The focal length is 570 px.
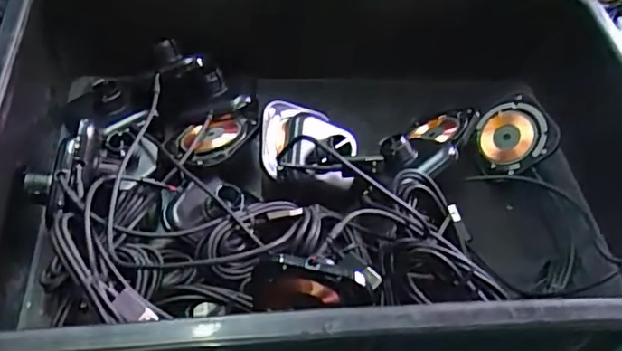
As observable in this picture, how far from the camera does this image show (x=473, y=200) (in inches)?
16.06

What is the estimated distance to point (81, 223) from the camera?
0.297 m

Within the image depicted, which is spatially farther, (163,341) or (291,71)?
(291,71)

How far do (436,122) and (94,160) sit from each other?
23.9 centimetres

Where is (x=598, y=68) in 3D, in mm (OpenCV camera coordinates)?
(239, -89, 472)

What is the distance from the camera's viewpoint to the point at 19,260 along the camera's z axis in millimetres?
328

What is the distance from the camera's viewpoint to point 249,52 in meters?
0.443

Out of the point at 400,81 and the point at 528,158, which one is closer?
the point at 528,158

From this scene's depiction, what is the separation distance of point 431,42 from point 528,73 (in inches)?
3.66

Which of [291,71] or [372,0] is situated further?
[291,71]

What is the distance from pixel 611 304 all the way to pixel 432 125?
0.189 m

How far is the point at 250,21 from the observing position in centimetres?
42.2

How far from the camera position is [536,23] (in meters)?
0.437

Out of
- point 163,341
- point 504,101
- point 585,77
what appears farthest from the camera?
point 585,77

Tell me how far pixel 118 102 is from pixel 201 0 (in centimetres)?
9.3

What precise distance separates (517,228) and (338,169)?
138mm

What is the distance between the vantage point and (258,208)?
35.1 cm

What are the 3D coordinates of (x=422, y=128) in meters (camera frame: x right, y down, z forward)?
(0.084, -0.036, 0.425)

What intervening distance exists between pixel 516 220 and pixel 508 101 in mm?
90

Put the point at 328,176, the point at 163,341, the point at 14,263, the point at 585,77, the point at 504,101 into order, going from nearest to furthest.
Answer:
the point at 163,341 → the point at 14,263 → the point at 328,176 → the point at 504,101 → the point at 585,77

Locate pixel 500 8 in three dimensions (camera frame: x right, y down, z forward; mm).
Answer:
(143, -126, 428)

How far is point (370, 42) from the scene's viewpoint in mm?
453

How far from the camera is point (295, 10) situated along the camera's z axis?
1.378 feet
